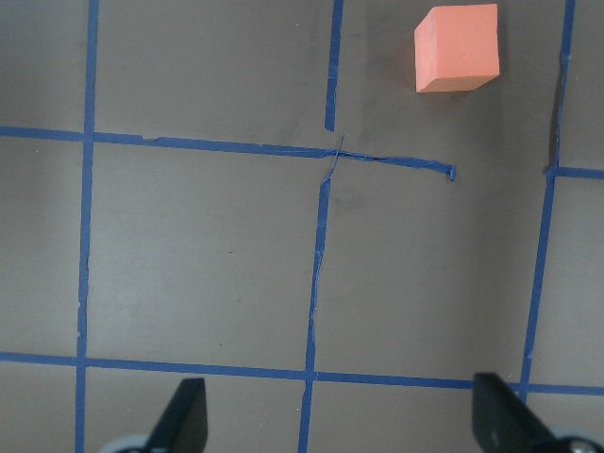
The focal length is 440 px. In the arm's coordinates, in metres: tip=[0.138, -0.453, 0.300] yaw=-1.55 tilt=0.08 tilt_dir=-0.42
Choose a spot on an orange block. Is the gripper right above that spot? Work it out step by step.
Orange block: at (456, 37)
Spot straight below the gripper: (308, 273)
Error right in the picture ≈ 0.135 m
Error up in the picture ≈ 0.217 m
Picture right, in the arm's axes = (cos(yaw), sin(yaw)) = (cos(-1.55), sin(-1.55)) = (0.021, -1.000)
Picture up, in the arm's axes = (-sin(yaw), cos(yaw)) = (1.000, 0.021)
Move = error right * picture right + error up * picture up = 0.135 * (0.021, -1.000) + 0.217 * (1.000, 0.021) = (0.220, -0.130) m
Goal = tip + move = (0.138, -0.453) + (0.220, -0.130) = (0.358, -0.583) m
Length of the move = sqrt(0.220^2 + (-0.130)^2) = 0.256 m
Lined up (within 0.02 m)? 0.256 >= 0.02, so no
